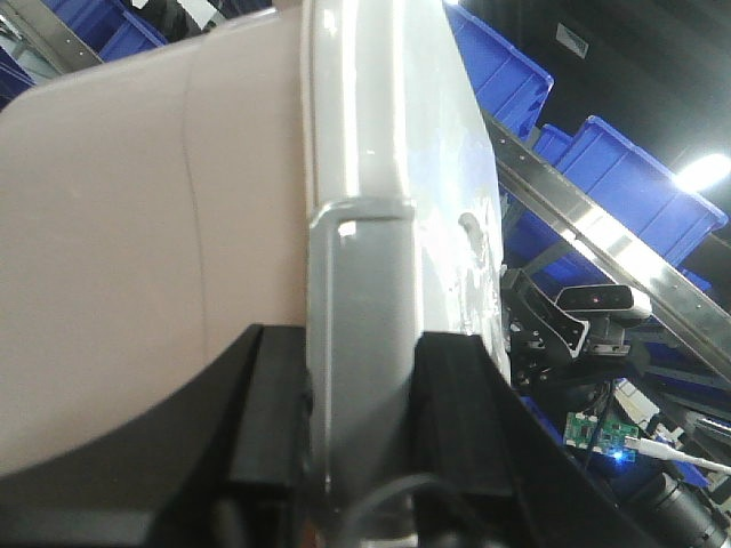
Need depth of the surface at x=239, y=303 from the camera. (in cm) Close to 13.3 centimeters.
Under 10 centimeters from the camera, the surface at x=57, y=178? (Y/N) N
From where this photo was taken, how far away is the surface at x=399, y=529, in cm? 10.0 centimeters or so.
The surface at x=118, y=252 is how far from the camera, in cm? It's 15.5 centimeters away.
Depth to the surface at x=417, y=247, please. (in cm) The camera is 11.0 centimeters from the surface at x=417, y=247.
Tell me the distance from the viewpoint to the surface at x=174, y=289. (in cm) Approximately 14.4 centimeters.
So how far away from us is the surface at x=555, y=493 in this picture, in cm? 7.3 centimeters from the camera.
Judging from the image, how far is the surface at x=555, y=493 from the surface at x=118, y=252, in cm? Approximately 12.5 centimeters.
